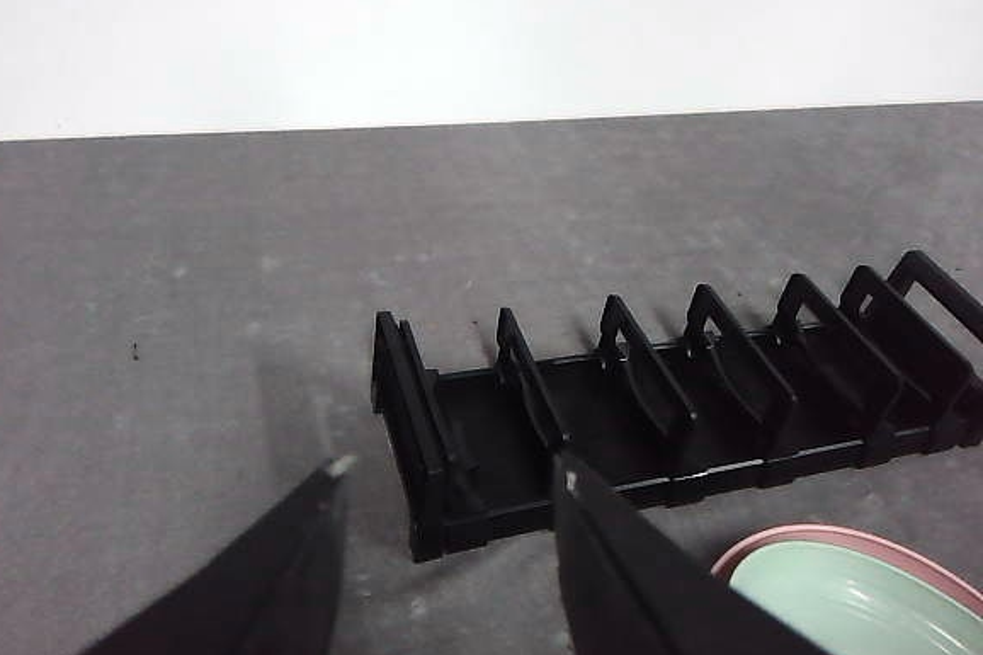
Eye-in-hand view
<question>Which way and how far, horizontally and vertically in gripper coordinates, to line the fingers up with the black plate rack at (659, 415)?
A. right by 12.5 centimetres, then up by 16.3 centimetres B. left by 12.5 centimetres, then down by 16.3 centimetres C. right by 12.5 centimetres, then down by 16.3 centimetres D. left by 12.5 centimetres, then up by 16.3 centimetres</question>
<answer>C.</answer>
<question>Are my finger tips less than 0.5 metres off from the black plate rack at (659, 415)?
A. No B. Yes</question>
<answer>B.</answer>
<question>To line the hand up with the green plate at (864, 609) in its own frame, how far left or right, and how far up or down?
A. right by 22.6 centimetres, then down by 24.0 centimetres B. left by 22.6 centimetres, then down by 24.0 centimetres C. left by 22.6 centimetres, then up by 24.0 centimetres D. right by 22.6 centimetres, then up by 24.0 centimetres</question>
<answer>A.</answer>
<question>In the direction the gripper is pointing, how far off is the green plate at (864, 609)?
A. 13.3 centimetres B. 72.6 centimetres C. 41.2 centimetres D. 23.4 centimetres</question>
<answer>D.</answer>
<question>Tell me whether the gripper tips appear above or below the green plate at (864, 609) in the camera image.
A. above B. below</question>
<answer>A.</answer>
